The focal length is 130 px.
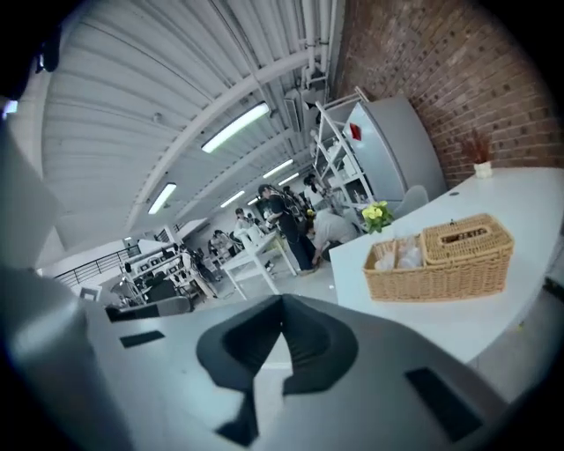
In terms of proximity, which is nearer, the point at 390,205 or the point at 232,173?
the point at 390,205

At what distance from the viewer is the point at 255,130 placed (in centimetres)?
253.5

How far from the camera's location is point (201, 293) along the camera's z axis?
3044 millimetres

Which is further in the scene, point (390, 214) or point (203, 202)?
point (203, 202)

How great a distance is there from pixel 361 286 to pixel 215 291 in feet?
11.862

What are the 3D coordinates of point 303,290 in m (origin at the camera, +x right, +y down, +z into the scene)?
(0.270, 0.844, 1.712)

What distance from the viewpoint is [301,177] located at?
175.89 inches

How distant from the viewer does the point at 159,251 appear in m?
2.974

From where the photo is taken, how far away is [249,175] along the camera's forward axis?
4.436 metres

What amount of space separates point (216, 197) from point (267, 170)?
81.83 inches

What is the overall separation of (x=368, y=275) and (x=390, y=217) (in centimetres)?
29.8

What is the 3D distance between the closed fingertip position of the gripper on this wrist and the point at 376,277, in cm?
24.7

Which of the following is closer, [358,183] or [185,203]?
[358,183]

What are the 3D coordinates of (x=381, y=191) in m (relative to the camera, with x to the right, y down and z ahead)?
(0.972, -0.366, 1.139)

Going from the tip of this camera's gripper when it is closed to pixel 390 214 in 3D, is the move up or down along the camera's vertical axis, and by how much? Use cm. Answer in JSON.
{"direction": "up", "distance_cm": 10.3}

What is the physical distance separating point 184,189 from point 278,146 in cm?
299.5

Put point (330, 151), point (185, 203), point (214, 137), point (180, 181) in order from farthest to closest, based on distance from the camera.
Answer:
point (185, 203) → point (180, 181) → point (330, 151) → point (214, 137)

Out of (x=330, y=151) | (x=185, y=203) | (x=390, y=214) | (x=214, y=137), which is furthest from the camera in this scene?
(x=185, y=203)

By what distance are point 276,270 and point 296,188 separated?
2.952 meters

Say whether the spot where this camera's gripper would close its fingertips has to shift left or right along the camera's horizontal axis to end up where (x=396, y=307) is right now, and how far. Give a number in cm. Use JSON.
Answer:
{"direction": "right", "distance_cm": 25.4}

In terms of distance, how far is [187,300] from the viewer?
5.93 inches

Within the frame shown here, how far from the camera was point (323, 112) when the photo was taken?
4.069 feet

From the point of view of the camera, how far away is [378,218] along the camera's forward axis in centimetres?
41.8

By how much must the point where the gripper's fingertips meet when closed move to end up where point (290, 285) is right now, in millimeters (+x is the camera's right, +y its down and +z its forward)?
(110, 838, 1862)

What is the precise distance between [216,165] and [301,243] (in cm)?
287.9

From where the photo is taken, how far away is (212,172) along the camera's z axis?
3234 mm

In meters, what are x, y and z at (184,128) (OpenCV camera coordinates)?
(-1.532, -1.550, 1.499)
